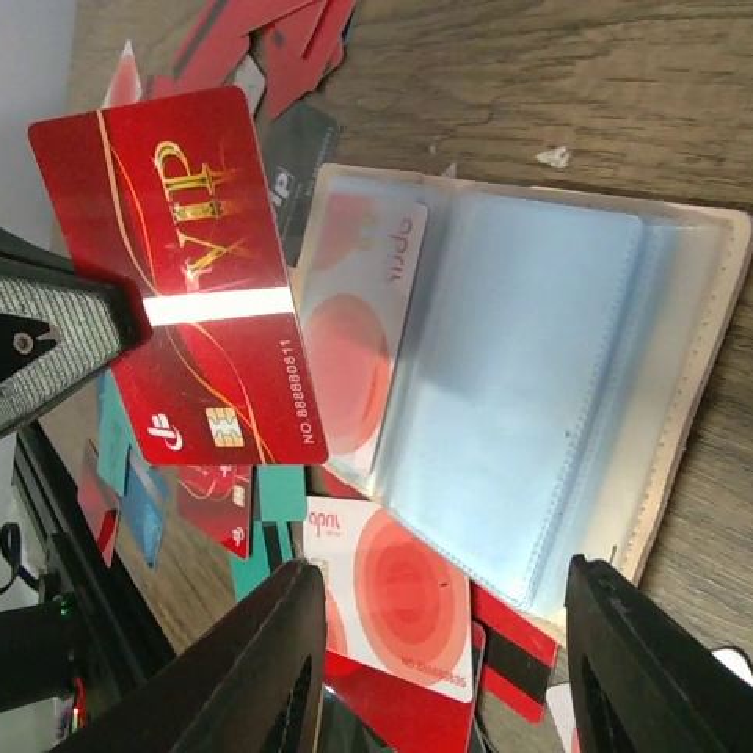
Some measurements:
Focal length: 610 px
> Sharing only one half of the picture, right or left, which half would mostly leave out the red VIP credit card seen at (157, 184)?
Right
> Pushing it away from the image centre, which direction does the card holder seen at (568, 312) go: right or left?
Right
